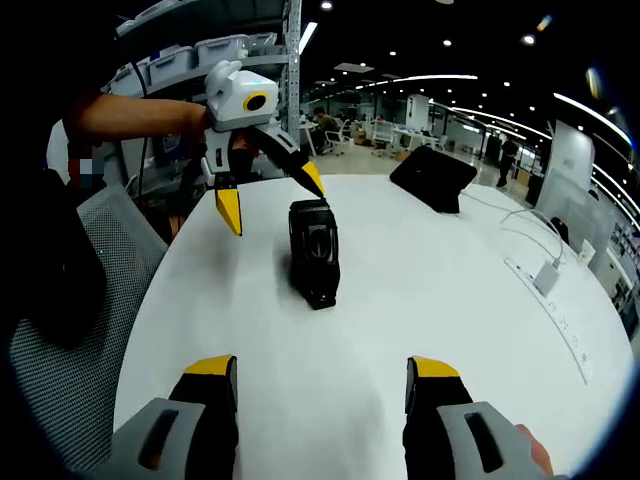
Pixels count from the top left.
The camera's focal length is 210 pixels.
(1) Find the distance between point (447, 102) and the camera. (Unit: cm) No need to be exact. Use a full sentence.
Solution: The estimated depth of point (447, 102) from the camera is 377 cm.
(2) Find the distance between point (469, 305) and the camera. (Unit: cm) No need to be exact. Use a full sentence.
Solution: The estimated depth of point (469, 305) from the camera is 21 cm.
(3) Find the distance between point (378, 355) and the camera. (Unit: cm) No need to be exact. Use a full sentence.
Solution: The estimated depth of point (378, 355) from the camera is 17 cm.
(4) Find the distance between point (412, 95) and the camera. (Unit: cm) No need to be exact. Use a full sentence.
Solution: The estimated depth of point (412, 95) from the camera is 398 cm.
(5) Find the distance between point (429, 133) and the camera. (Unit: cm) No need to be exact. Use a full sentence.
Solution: The estimated depth of point (429, 133) from the camera is 412 cm.
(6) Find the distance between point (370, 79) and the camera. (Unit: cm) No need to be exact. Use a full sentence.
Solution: The estimated depth of point (370, 79) from the camera is 419 cm.
